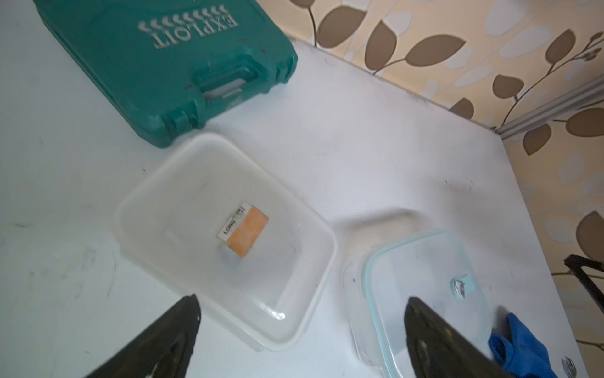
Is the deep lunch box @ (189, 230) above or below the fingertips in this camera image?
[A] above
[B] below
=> A
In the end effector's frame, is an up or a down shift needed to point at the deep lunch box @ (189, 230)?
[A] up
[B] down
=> B
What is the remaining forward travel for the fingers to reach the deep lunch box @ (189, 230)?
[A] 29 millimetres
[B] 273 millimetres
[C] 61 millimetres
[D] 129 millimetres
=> D
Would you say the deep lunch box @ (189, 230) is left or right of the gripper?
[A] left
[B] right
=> A
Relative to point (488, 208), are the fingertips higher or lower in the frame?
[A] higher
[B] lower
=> B
